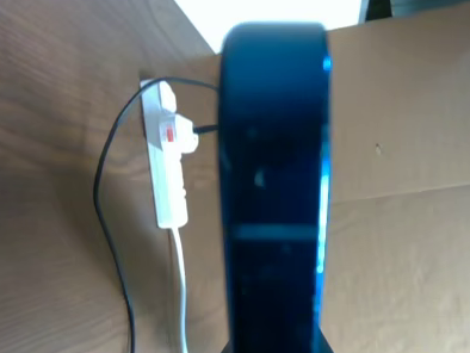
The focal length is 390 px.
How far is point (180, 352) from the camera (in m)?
0.552
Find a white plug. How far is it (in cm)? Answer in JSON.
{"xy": [173, 140], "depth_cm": 50.9}
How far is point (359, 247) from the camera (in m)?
0.913
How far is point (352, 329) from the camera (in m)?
0.921
